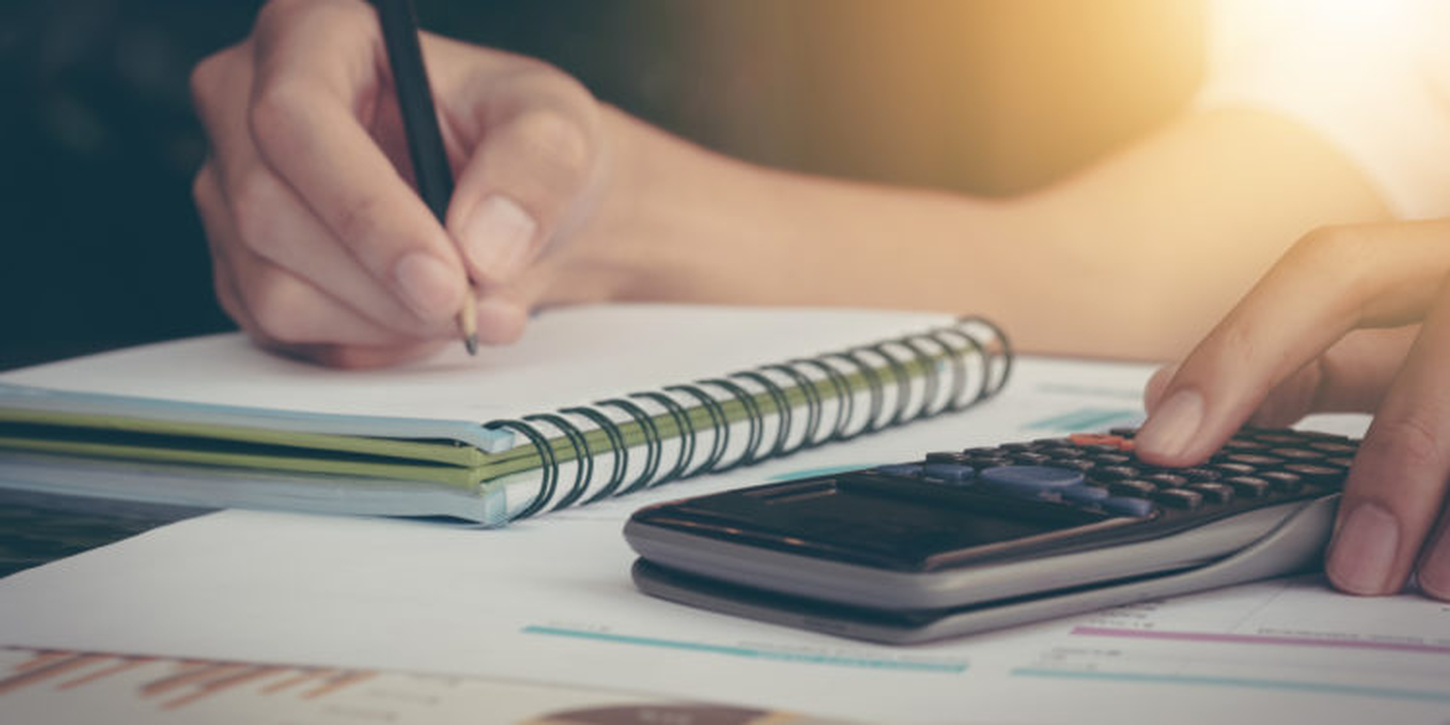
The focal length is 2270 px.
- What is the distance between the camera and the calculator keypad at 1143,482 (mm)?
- about 415 millimetres
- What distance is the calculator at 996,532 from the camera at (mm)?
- about 387 millimetres
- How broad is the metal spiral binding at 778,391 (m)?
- about 0.021 metres
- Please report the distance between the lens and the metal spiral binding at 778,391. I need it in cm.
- about 51.2 centimetres
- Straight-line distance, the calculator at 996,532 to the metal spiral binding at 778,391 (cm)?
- about 13.2 centimetres
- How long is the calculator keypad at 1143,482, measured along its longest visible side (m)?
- about 0.089 metres
